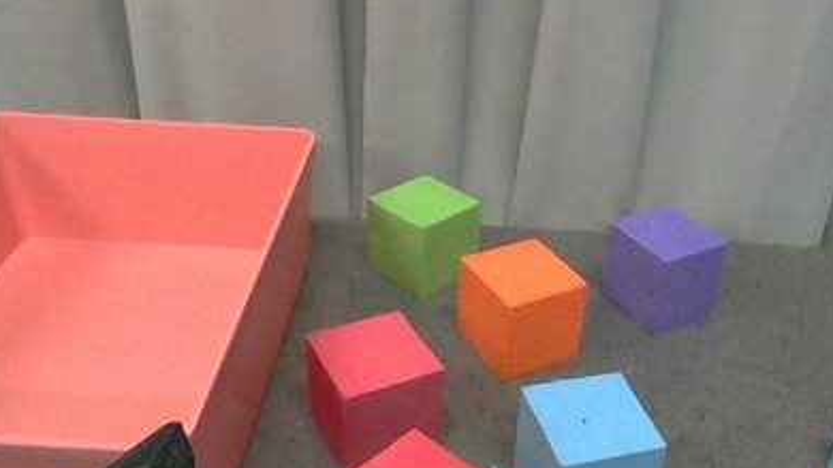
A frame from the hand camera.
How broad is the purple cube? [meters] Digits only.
0.081
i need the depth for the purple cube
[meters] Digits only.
0.575
